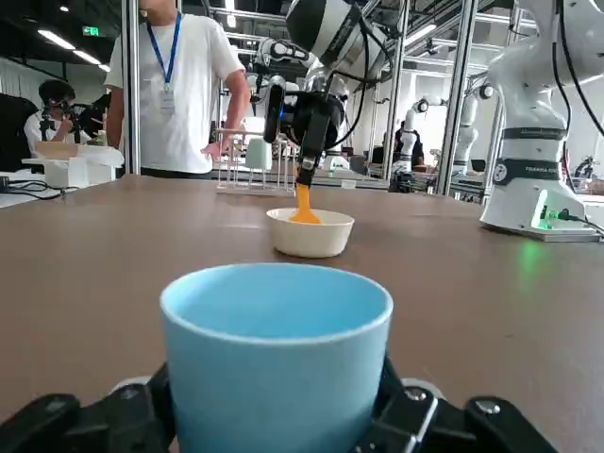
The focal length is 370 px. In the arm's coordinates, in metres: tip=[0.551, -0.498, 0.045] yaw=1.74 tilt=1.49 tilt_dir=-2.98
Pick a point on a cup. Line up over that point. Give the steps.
Cup: at (276, 359)
Spot straight below the gripper: (284, 350)
Gap right in the image ~ 0.001 m
Gap up in the image ~ -0.066 m
Image right, in the arm's axes = (cos(yaw), sin(yaw)) = (cos(1.74), sin(1.74)) = (-0.168, 0.986)
Image up, in the arm's axes = (-sin(yaw), cos(yaw)) = (-0.986, -0.168)
Move = gap right * image right + gap up * image up = 0.001 * (-0.168, 0.986) + (-0.066) * (-0.986, -0.168) = (0.065, 0.012) m
Goal = tip + move = (0.551, -0.498) + (0.065, 0.012) = (0.616, -0.486) m
Distance to move = sqrt(0.065**2 + 0.012**2) = 0.066 m
Lined up already (within 0.02 m)? 0.066 >= 0.02, so no
